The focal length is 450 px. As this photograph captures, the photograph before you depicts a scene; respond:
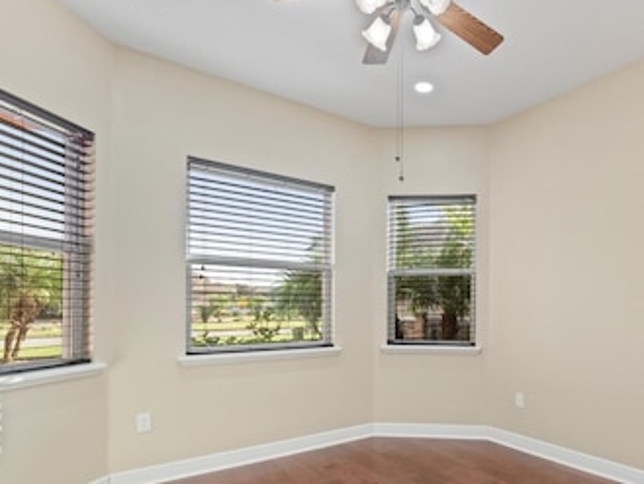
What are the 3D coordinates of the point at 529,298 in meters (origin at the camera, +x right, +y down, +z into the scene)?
(1.65, 0.44, 3.30)

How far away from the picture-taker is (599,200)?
9.29 feet

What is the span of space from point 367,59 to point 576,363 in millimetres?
2383

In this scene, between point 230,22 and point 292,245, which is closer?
point 230,22

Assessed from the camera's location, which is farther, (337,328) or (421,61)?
(337,328)

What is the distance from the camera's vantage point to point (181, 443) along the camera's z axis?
3.25 metres

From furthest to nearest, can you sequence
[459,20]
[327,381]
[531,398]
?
[327,381] → [531,398] → [459,20]

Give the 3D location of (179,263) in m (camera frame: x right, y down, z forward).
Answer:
(-0.89, 0.18, 3.41)

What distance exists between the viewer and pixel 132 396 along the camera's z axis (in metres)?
3.19

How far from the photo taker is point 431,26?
7.27 feet

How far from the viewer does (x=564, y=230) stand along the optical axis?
307 centimetres

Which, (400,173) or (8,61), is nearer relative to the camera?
(8,61)

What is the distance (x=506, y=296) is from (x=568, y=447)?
4.21 ft

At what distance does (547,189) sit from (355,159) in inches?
64.7

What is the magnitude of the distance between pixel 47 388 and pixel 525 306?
3.09 meters

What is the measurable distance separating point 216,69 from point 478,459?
3.30 meters

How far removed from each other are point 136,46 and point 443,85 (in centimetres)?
195

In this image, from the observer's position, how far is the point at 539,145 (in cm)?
338

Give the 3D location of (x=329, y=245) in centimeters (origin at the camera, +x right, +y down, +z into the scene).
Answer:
(11, 5, 395)

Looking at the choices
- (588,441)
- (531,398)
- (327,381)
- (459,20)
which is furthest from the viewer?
(327,381)

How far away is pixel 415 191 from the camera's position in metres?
4.00

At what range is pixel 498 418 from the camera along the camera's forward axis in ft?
11.2

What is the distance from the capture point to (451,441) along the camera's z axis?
11.4 feet
